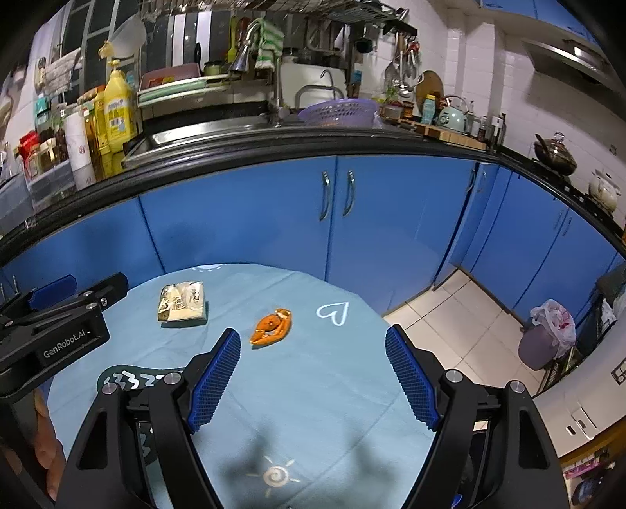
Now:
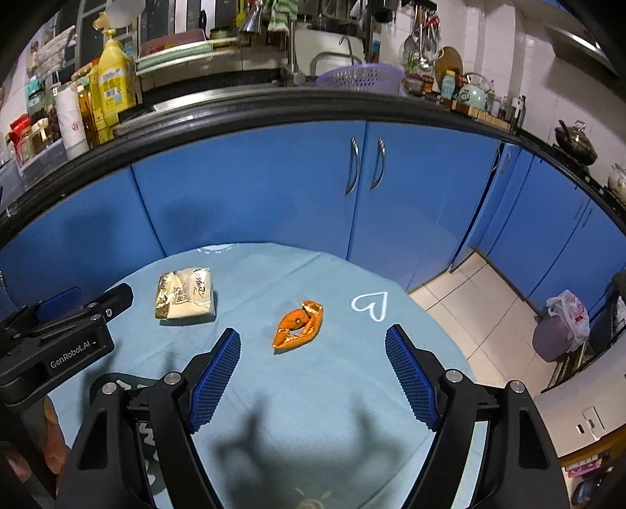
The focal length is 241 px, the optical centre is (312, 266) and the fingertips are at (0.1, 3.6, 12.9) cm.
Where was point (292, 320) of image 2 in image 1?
[267, 322]
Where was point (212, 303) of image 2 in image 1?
[204, 309]
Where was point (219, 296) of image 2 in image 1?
[210, 305]
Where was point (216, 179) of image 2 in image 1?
[208, 209]
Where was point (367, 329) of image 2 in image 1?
[330, 331]
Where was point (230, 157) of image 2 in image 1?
[220, 191]
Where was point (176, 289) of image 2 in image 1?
[175, 298]
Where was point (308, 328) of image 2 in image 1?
[279, 329]
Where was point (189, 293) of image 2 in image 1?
[186, 301]
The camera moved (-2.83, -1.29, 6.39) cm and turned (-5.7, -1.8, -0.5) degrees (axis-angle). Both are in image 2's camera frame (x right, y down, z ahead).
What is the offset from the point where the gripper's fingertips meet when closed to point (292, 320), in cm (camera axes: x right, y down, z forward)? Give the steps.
Match in image 1: (267, 322)
Lens distortion: too large to triangulate
Depth by eye ≈ 24.0 cm
Right of the camera = (x - centre x) × depth / focal length = (292 - 312) × 24.0 / 241 = -2.0 cm
Down from the camera = (y - centre y) × depth / focal length = (320 - 266) × 24.0 / 241 = 5.4 cm
From the fingertips = (right, down, depth) - fingertips = (-2.0, 5.4, 24.0) - (0.1, 3.6, 12.9) = (-2.1, 1.8, 11.1) cm
Would the fingertips close on that exact spot? no
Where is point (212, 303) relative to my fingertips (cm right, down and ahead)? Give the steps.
Match in image 1: (204, 309)
Lens distortion: too large to triangulate
Depth by eye ≈ 24.4 cm
Right of the camera ≈ -10.9 cm
Down from the camera ≈ 4.0 cm
From the fingertips = (right, down, depth) - fingertips = (-10.9, 4.0, 24.4) - (0.1, 3.6, 12.9) = (-11.0, 0.4, 11.5) cm
Would the fingertips close on that exact spot? no
